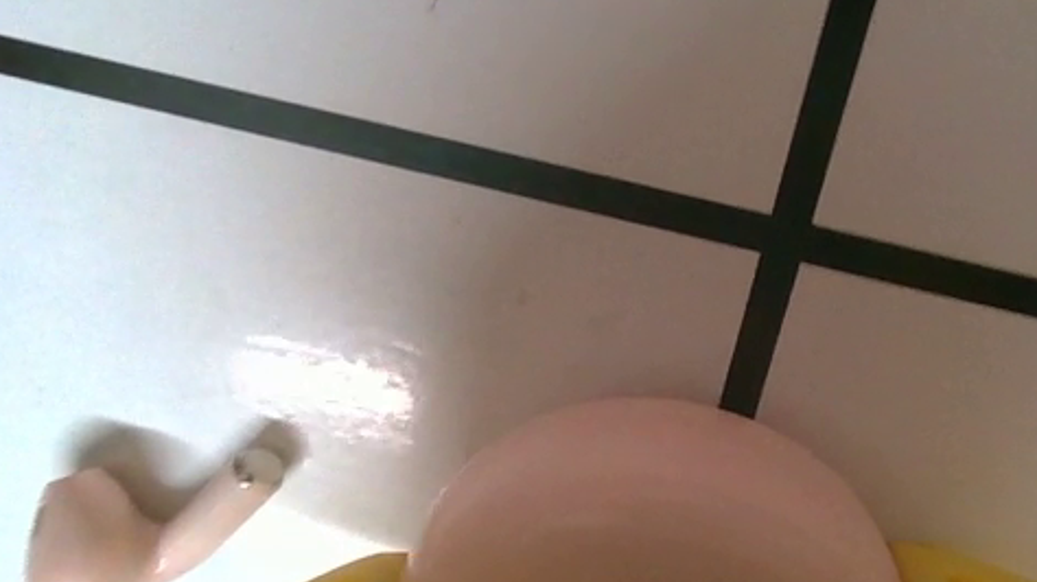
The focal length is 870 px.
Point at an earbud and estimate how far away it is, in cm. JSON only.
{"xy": [99, 552], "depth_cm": 9.9}
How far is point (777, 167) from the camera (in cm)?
8.1
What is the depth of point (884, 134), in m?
0.078
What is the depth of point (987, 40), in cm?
7.4
